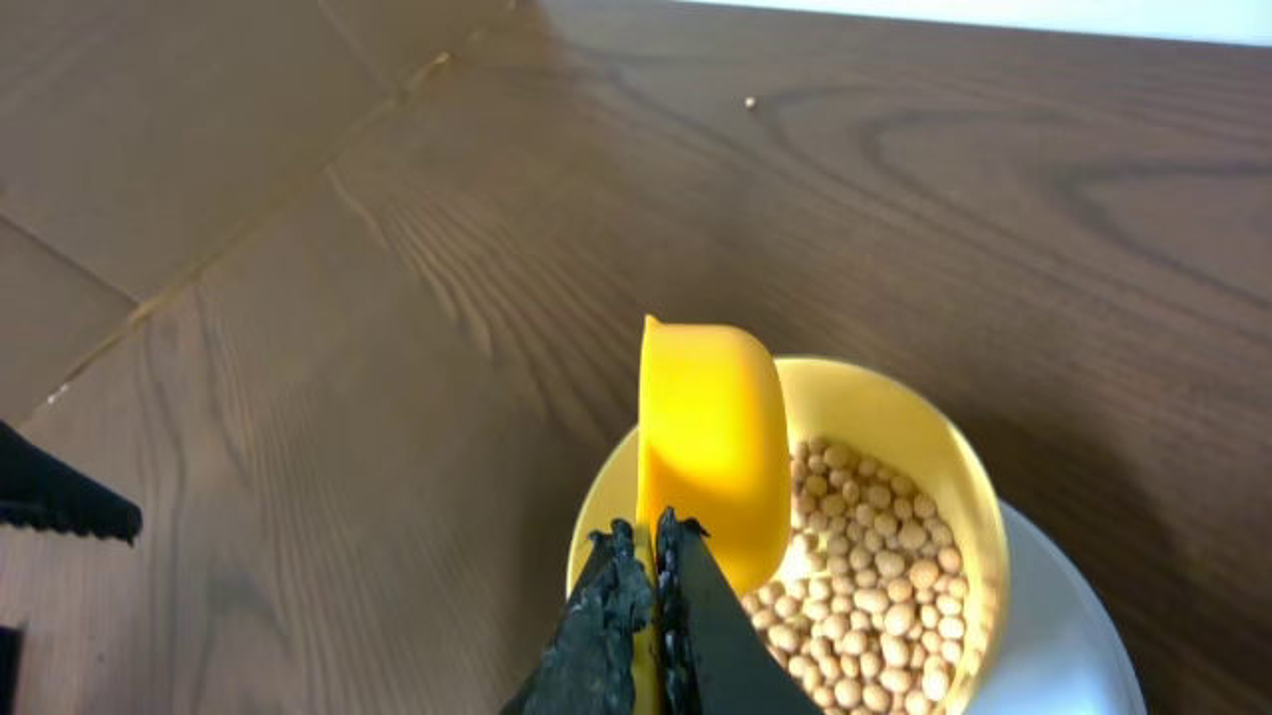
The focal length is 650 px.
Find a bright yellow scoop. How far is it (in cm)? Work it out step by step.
Location: (712, 414)
Edge pixels: (638, 453), (787, 457)
Size in the image = sqrt((787 - 638)**2 + (457 - 453)**2) = 149 px
Physical size ~ 2.9 cm
Depth = focal length * physical size / size in the image = 650 * 2.9 / 149 = 12.7 cm
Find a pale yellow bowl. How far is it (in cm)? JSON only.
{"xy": [855, 408], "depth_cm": 19.1}
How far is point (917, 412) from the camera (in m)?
0.17
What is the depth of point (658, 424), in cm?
12.3
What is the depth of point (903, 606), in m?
0.17
